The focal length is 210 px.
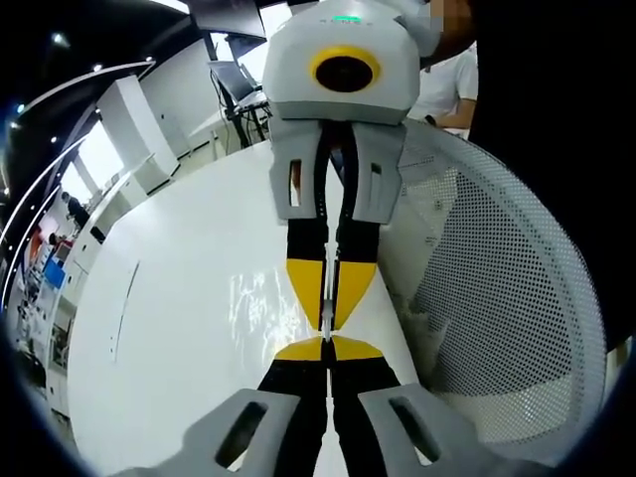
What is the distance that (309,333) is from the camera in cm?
23.4

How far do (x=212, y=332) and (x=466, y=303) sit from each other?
328mm

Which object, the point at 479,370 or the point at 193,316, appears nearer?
the point at 479,370

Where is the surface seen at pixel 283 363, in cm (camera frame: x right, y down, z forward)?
(-1.7, 5.2, 7.5)

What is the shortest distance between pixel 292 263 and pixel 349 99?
0.094 meters

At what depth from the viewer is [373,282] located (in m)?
0.259

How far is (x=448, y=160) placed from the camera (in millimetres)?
189

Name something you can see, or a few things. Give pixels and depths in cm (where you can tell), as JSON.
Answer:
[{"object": "clear zip bag", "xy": [260, 308]}, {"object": "table", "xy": [178, 328], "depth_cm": 26.7}]

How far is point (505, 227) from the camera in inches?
5.34

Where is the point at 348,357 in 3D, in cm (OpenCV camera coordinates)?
(1.0, 5.1, 8.0)

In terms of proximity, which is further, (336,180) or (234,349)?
(336,180)

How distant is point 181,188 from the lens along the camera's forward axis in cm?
65.3

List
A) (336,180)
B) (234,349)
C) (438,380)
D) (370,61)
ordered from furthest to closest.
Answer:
(336,180)
(234,349)
(438,380)
(370,61)

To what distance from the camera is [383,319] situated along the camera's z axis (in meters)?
0.224

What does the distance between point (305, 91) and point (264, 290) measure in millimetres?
263

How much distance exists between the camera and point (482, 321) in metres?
0.148

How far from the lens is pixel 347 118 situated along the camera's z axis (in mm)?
103

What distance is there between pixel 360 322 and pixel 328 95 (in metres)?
0.224
